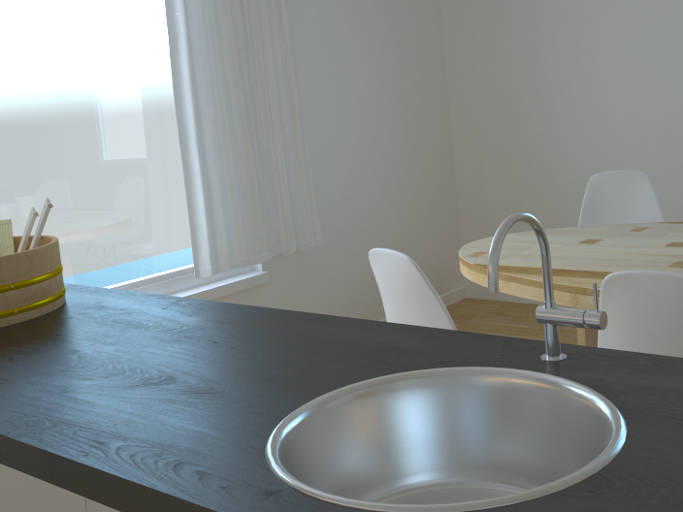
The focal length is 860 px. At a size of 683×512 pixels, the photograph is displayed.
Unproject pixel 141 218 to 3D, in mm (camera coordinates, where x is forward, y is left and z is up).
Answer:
(3814, 873, 167)

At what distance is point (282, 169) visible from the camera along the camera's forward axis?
415cm

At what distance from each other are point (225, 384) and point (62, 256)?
98.7 inches

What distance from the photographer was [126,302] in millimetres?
1862

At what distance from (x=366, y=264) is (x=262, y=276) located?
821 mm

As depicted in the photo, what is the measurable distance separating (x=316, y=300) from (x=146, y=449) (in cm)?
349

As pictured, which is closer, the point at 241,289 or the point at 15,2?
the point at 15,2

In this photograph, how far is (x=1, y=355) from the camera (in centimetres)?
153

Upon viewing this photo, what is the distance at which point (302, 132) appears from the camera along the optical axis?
428 centimetres

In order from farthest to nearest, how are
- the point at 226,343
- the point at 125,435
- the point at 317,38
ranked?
the point at 317,38
the point at 226,343
the point at 125,435

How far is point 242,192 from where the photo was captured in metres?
3.97

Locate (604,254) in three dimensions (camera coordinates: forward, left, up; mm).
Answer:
(2911, -902, 4)

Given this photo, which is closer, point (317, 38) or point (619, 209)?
point (619, 209)

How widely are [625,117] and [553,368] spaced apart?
377 centimetres

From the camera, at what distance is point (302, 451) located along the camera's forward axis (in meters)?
1.07

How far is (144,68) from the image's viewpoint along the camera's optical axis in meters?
3.77

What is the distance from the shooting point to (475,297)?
5.50 metres

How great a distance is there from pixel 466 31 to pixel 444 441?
4.32m

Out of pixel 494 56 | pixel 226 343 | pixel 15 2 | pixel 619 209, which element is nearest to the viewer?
pixel 226 343

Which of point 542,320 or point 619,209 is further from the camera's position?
point 619,209

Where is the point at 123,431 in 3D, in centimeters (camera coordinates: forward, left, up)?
(111, 27, -21)

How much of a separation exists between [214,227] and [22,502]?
9.23 feet

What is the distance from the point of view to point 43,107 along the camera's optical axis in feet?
11.3
